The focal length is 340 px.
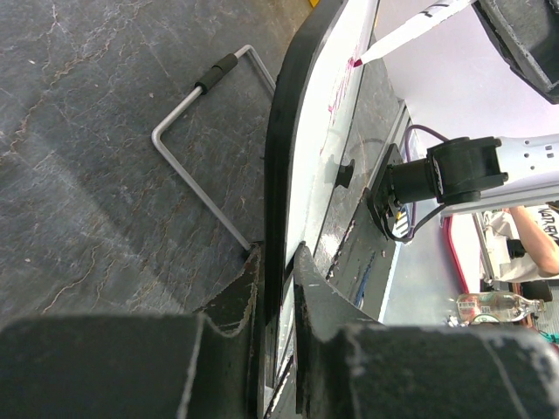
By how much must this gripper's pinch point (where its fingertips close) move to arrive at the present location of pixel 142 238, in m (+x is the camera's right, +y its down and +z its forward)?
(-0.077, -0.004, 0.040)

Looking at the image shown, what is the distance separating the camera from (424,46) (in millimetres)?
665

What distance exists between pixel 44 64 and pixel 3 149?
49 mm

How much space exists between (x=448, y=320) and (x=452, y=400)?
0.792 metres

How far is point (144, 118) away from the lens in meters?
0.204

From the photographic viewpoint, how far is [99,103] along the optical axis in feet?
0.597

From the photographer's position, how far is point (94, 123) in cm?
17.8

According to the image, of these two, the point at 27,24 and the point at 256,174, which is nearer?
the point at 27,24

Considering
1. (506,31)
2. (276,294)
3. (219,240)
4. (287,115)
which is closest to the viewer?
(287,115)

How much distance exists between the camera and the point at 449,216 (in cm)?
85.5

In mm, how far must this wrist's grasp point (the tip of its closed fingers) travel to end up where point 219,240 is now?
97

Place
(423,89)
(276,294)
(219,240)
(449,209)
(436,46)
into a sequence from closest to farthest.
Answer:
1. (276,294)
2. (219,240)
3. (436,46)
4. (423,89)
5. (449,209)

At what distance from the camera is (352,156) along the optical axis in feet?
1.504

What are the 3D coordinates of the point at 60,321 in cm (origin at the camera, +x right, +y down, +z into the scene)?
(-2.3, 1.1, 3.4)

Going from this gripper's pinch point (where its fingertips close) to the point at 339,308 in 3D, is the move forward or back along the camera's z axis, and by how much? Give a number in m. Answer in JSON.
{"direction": "back", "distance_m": 0.061}

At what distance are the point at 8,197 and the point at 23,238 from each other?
18mm

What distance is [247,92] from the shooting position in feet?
0.956

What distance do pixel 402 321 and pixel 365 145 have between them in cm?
26.3

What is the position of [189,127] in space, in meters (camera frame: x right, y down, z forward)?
(-0.065, -0.056, 0.231)

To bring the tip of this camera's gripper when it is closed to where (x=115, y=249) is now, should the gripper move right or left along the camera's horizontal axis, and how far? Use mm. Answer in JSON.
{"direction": "left", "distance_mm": 85}

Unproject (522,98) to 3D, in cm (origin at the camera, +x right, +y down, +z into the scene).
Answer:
(47.1, -22.2, 67.1)

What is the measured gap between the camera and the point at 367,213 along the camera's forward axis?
46.3cm

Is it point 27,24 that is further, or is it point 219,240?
point 219,240

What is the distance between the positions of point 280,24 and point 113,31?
21.1 centimetres

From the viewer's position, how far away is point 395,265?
1.672 feet

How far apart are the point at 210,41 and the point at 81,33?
0.340 feet

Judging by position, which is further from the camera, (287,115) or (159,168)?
(159,168)
